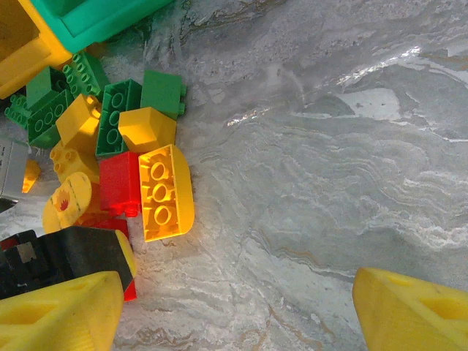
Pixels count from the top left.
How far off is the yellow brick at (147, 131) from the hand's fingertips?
approx. 15.0 cm
